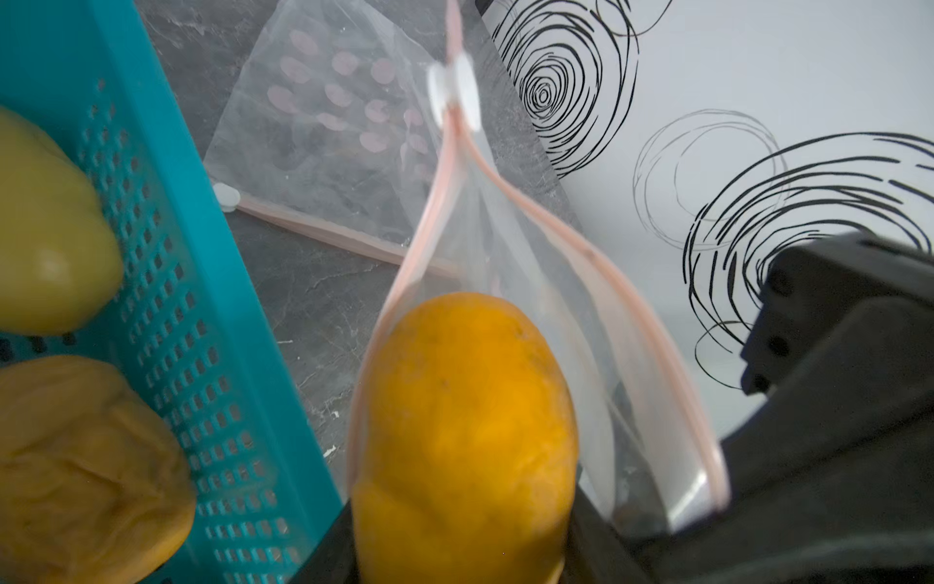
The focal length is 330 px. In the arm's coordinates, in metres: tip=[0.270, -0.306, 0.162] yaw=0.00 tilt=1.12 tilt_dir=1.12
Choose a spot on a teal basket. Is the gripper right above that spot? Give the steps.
Teal basket: at (183, 333)
Going straight down, the gripper lands at: (293, 478)
Offset right in the image ~ -0.074 m
Offset up in the image ~ 0.048 m
Image right, in the arm's axes = (cos(yaw), sin(yaw)) = (cos(0.00), sin(0.00)) = (1.000, 0.000)
Image up, in the arm's axes = (-sin(yaw), cos(yaw)) = (0.000, 1.000)
Move = offset right * image right + offset up * image up = -0.074 * (1.000, 0.000) + 0.048 * (0.000, 1.000) = (-0.074, 0.048) m
New position = tip + move = (0.270, -0.306) + (-0.074, 0.048) = (0.196, -0.258) m
Distance to move = sqrt((-0.074)**2 + 0.048**2) = 0.088 m
Lined up (within 0.02 m)? 0.088 >= 0.02, so no
